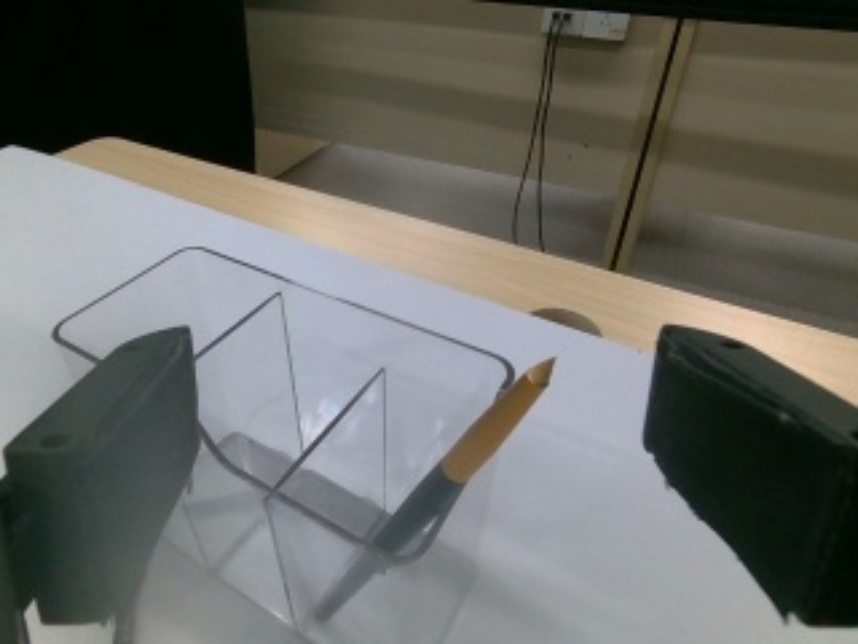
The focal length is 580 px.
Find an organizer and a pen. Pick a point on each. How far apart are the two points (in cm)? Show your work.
Organizer: pixel (336, 438), depth ≈ 17.2 cm
Pen: pixel (430, 500), depth ≈ 13.4 cm
Offset across the image ≈ 2.5 cm
Depth offset = 17.2 - 13.4 = 3.8 cm
Straight-line distance = sqrt(offset across the image^2 + depth offset^2) = sqrt(2.5^2 + 3.8^2) = 4.5 cm
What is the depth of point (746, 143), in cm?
119.5
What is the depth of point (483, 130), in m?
1.445
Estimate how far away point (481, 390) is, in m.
0.166
